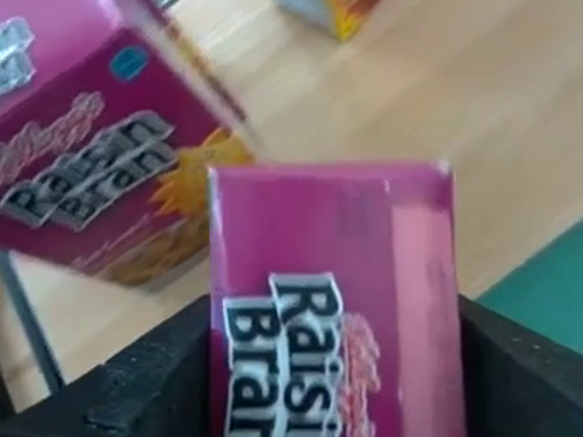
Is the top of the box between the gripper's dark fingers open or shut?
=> The top of the box is shut.
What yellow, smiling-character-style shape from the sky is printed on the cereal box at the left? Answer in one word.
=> Sun
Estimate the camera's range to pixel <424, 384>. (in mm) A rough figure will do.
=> roughly 82 mm
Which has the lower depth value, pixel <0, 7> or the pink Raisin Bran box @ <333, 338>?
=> the pink Raisin Bran box @ <333, 338>
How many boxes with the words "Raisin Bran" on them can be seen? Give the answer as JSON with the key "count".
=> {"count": 2}
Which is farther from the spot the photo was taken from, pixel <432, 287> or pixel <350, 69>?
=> pixel <350, 69>
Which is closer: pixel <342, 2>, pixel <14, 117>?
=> pixel <14, 117>
